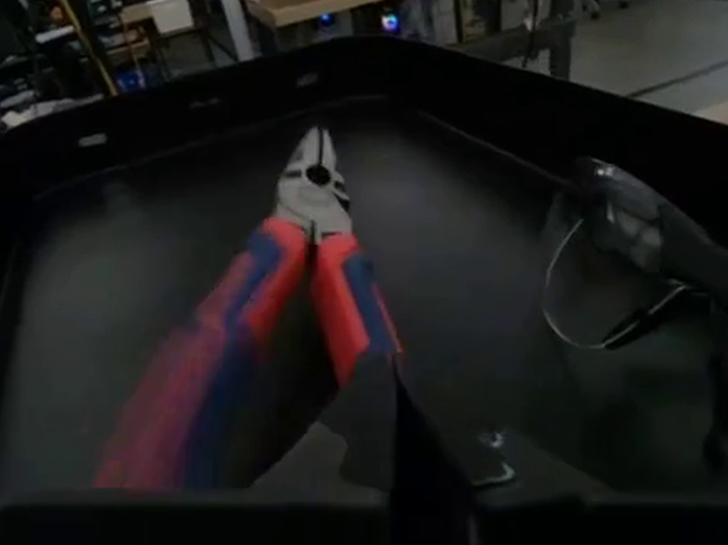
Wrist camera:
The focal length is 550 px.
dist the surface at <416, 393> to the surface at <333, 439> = 0.8 inches
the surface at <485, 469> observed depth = 2.5 inches
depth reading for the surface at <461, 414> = 3.1 inches
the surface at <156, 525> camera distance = 1.3 inches
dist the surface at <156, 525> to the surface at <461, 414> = 2.0 inches
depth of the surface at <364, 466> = 2.5 inches
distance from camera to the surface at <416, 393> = 3.4 inches
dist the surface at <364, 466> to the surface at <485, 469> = 0.5 inches
